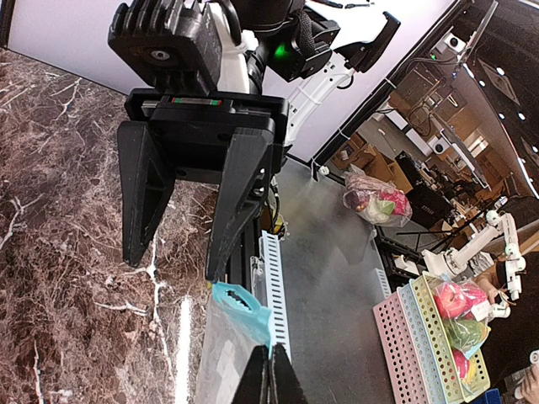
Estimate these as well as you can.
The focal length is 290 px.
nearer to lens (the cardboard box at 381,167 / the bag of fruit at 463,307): the bag of fruit
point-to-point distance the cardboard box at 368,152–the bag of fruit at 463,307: 2923 mm
